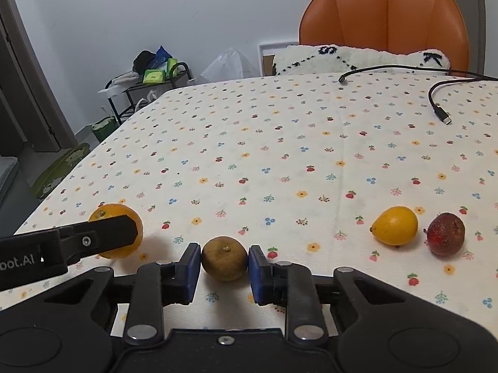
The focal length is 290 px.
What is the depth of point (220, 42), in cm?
162.3
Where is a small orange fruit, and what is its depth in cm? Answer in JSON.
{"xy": [127, 249], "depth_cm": 17.4}
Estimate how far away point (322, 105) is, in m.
0.315
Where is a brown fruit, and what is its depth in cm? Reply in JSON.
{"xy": [223, 254], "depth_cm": 13.2}
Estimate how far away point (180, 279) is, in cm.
9.6
